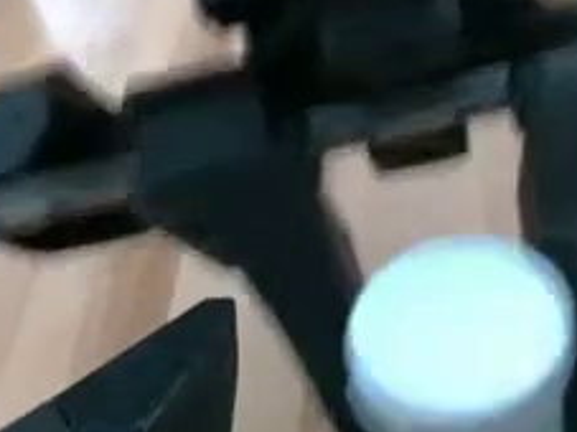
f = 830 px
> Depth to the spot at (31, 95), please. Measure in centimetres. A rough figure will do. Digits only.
14
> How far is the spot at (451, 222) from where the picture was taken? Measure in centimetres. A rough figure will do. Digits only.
25
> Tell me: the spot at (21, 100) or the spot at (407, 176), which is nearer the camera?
spot at (21, 100)
